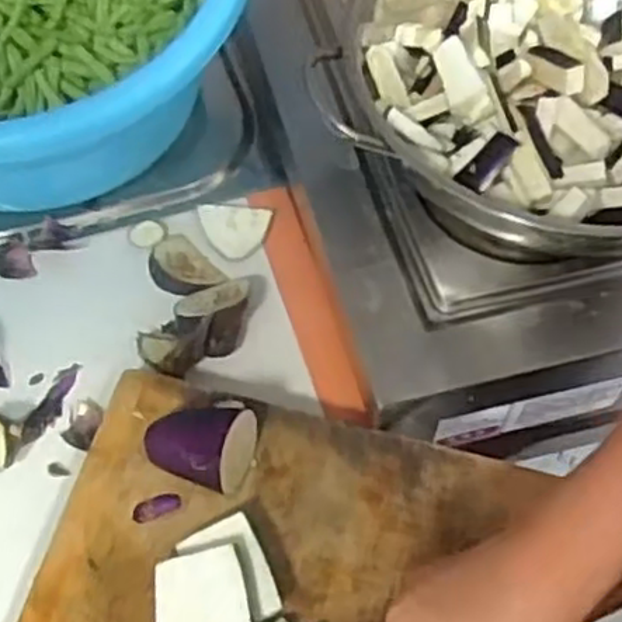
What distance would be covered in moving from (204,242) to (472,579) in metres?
0.39

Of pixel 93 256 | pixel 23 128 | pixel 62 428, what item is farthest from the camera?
pixel 93 256

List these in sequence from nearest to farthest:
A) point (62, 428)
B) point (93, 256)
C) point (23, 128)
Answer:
point (23, 128) < point (62, 428) < point (93, 256)

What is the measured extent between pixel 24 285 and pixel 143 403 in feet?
0.53

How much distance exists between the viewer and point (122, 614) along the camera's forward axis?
0.53 meters

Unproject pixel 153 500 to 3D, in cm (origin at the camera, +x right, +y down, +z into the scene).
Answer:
(-10.1, 12.1, 56.8)

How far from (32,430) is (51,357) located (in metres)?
0.07

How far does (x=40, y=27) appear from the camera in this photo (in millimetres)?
724

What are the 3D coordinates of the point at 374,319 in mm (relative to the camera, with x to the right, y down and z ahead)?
(41, 6, 607)

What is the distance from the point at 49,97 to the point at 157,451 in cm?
31.1

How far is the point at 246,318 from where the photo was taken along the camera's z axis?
2.215ft

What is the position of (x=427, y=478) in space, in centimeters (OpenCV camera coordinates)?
(7.4, 10.8, 58.3)

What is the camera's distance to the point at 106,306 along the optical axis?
68.9cm

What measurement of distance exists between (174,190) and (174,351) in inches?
7.12

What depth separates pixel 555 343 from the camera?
1.974 feet

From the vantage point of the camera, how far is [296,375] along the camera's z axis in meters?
0.66

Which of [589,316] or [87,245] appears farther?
[87,245]

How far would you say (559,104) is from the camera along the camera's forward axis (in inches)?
25.31

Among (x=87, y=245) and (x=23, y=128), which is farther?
(x=87, y=245)

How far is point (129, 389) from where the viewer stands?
0.61 meters

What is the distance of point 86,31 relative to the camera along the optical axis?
70.6 cm

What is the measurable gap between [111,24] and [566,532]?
520mm
